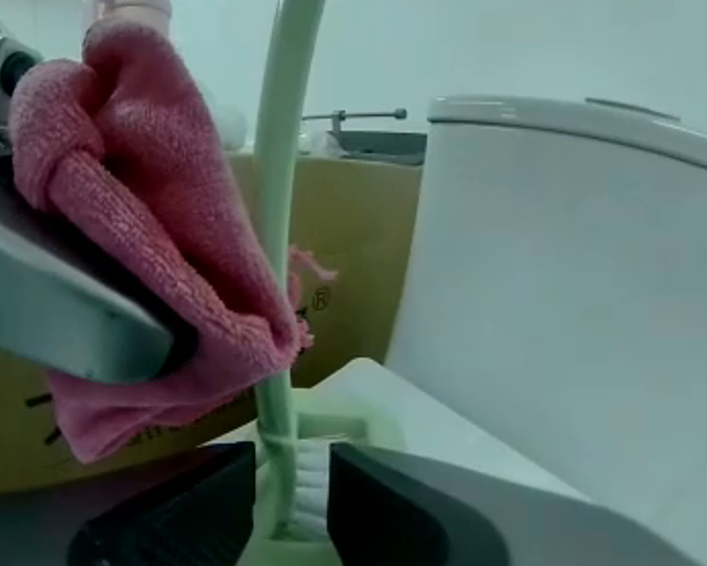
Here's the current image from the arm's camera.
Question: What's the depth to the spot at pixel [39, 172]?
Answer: 5.5 centimeters

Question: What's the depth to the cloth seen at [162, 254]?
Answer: 7.2 centimeters

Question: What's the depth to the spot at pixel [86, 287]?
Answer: 6.0 centimeters

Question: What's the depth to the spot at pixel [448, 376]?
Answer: 33.8 centimeters

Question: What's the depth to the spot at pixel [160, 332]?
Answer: 7.4 centimeters

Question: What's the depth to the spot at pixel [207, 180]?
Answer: 8.3 centimeters

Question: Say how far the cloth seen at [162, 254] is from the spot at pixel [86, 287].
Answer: 2.2 centimeters

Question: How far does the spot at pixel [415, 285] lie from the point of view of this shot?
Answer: 35.8 centimeters

